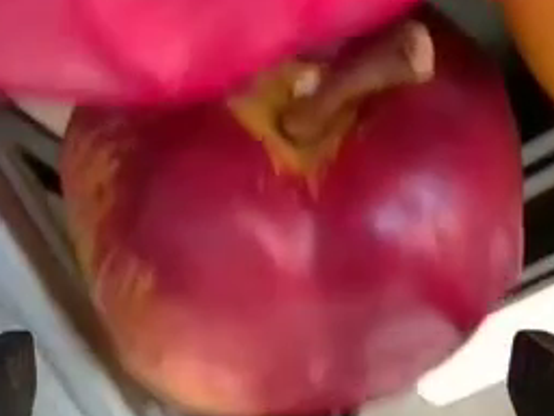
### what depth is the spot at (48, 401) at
Around 5 inches.

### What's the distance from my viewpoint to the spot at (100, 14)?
I'd say 3 inches.

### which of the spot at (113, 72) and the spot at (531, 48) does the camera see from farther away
The spot at (531, 48) is the farther one.

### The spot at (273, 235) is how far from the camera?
4 inches from the camera.

